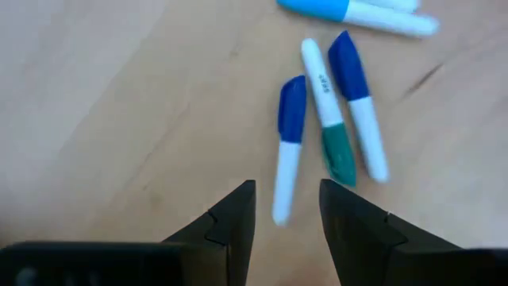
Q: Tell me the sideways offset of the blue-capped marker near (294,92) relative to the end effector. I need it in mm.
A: Best guess: 12mm to the right.
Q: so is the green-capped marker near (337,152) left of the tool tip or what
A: nope
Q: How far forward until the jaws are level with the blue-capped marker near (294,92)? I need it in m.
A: 0.054m from the fingertips.
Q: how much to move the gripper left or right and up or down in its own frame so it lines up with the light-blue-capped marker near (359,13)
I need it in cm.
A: The gripper should go 4.7cm to the right and 7.6cm up.
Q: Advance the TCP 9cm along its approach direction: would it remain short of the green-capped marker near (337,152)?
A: nope
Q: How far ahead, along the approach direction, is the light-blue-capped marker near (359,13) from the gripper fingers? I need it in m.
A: I'd say 0.063m.
